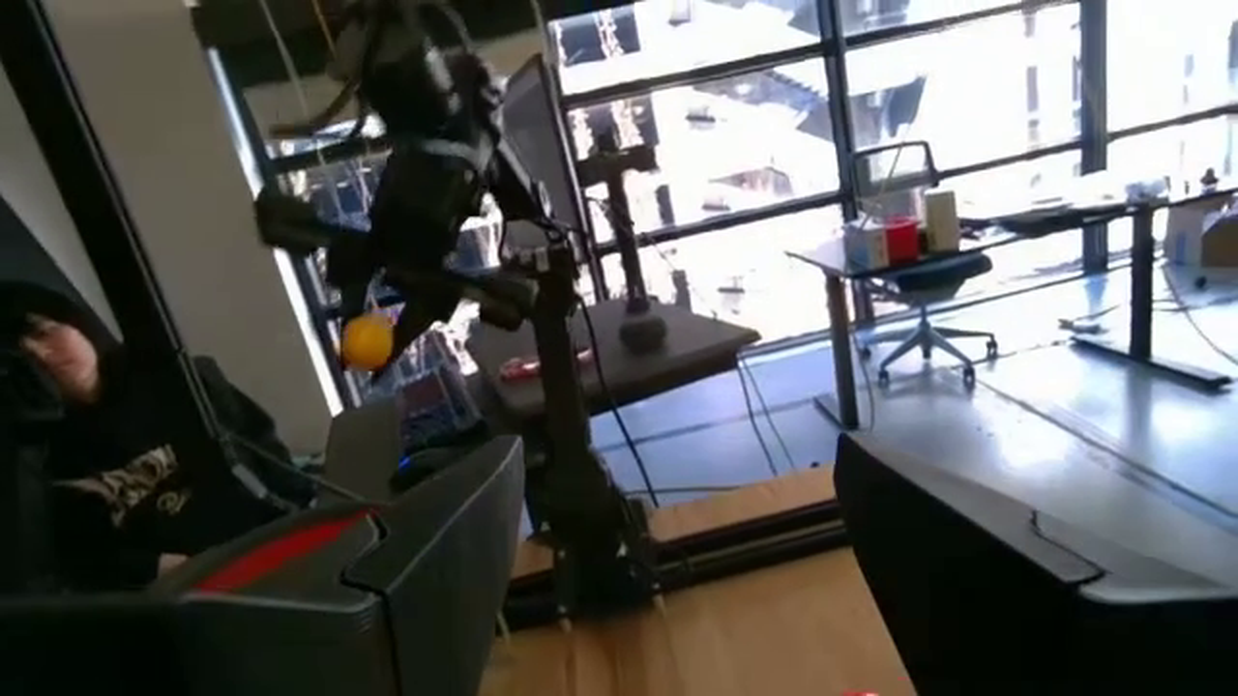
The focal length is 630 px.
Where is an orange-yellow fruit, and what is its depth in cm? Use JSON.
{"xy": [368, 341], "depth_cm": 38.2}
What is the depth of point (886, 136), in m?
3.549
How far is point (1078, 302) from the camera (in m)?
3.505
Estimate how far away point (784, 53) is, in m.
3.410
